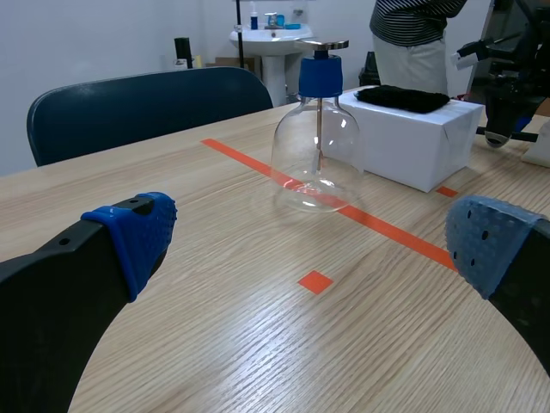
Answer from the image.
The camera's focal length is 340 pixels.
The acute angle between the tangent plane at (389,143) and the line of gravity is 2°.
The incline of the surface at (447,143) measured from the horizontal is 90°.
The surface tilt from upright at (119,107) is 34°.
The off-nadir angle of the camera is 59°.
